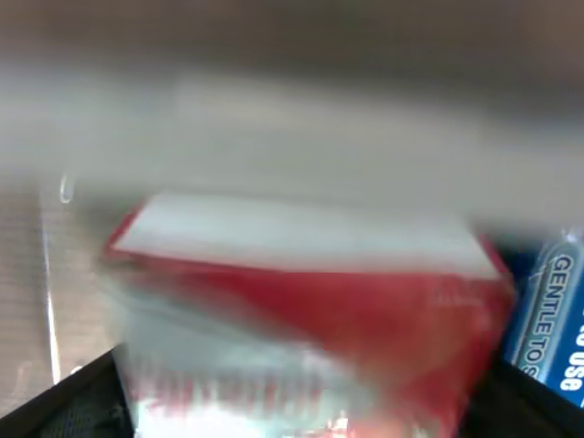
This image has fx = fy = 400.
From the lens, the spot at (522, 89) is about 10 cm away.
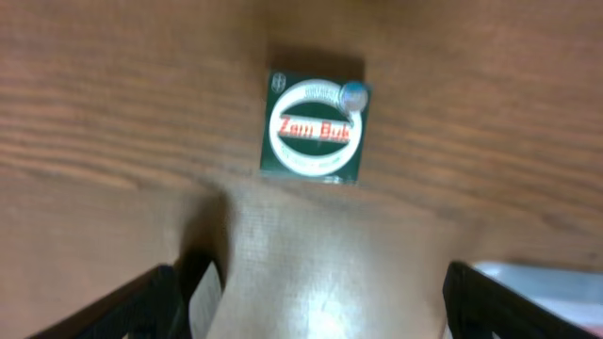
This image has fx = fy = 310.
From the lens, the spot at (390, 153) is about 22 cm away.
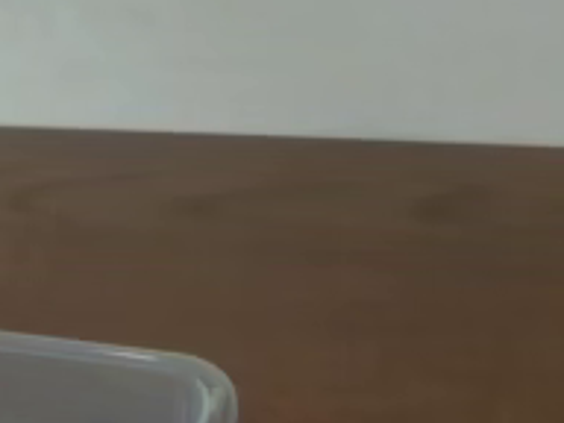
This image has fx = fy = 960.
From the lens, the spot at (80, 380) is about 28 cm away.
